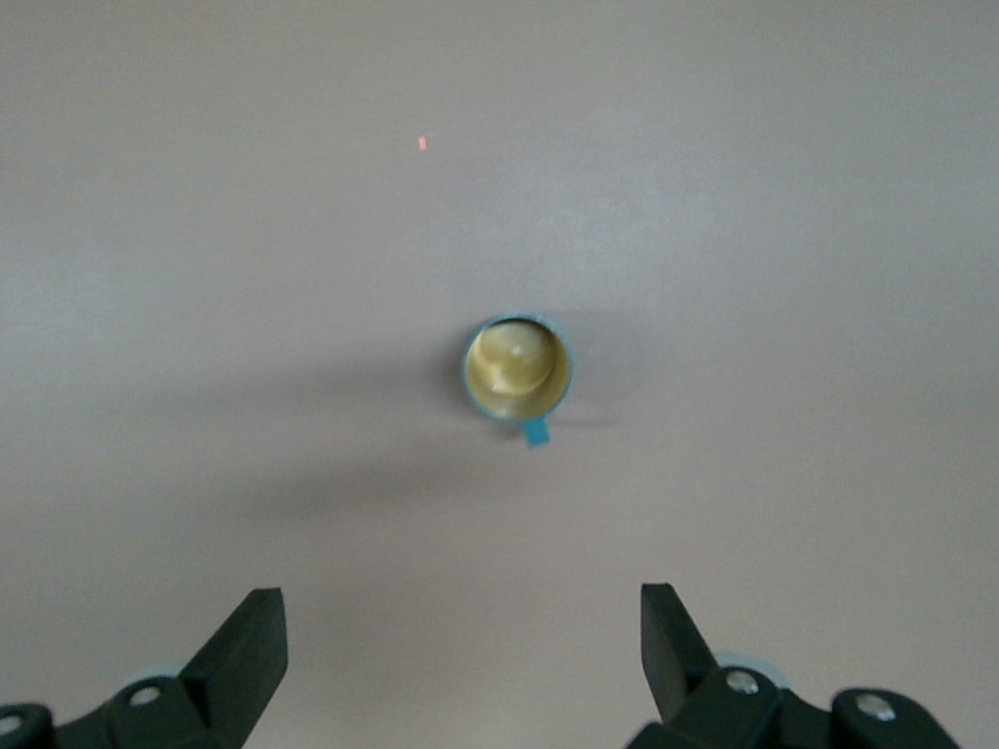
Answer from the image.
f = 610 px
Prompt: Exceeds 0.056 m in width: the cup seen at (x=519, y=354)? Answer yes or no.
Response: yes

